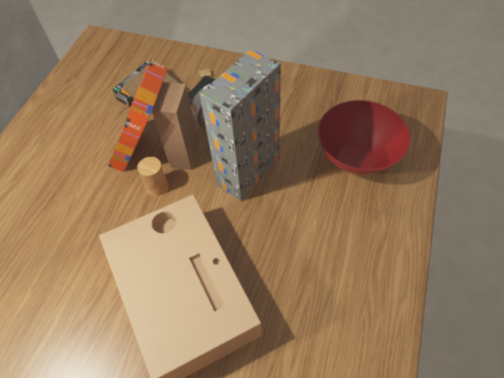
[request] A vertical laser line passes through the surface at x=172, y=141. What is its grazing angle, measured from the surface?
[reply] 0 degrees
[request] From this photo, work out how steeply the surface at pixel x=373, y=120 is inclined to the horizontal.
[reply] 59 degrees
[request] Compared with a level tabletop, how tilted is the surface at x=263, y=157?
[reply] 90 degrees
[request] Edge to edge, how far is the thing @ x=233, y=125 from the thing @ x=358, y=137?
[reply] 5.8 cm
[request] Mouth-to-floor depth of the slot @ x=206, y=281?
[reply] 0.7 cm
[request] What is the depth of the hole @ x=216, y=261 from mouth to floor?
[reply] 0.8 cm
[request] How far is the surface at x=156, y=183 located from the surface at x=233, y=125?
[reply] 19.4 cm
